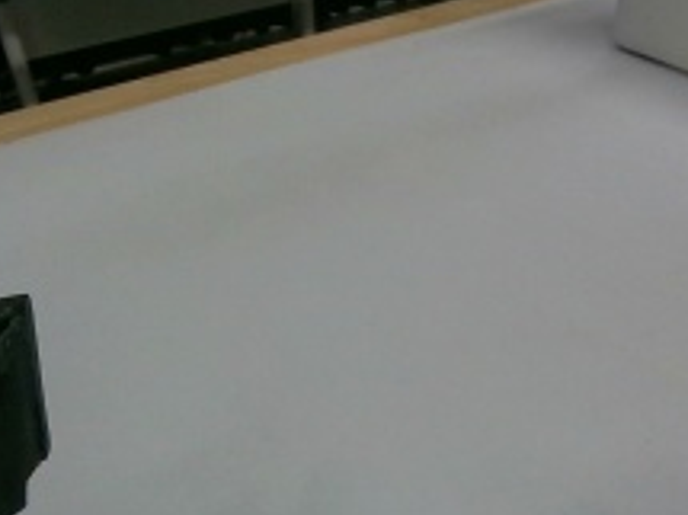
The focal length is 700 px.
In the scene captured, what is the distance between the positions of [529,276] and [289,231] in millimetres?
108

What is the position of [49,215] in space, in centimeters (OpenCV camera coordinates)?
(-14.5, -2.0, 33.8)

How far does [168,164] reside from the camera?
0.378 meters

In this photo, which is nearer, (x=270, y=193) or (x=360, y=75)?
(x=270, y=193)

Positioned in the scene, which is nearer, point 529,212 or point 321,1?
point 529,212

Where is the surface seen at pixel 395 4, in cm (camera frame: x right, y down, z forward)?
(18.9, -94.9, 268.8)

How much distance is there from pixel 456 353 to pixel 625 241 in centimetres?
10.7

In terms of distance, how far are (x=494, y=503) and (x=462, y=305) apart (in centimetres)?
9.1

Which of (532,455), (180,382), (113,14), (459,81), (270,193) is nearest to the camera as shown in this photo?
(532,455)

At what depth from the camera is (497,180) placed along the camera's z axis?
0.353 meters

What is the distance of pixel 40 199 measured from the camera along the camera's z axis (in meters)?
0.350

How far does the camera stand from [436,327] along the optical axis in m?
0.264

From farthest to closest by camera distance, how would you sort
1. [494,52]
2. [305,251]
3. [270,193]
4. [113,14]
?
[113,14] → [494,52] → [270,193] → [305,251]

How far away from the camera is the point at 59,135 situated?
412 mm

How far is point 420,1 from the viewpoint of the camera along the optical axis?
2750mm

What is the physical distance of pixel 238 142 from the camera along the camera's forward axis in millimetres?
397

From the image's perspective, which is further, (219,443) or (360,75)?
(360,75)

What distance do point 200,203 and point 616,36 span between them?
318mm

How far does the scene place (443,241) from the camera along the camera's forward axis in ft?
1.019

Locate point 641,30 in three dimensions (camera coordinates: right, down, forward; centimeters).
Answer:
(19.3, -14.7, 46.8)

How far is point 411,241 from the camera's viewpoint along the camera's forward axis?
1.021 feet

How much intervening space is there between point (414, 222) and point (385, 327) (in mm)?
75

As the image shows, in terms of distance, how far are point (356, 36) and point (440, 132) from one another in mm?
230
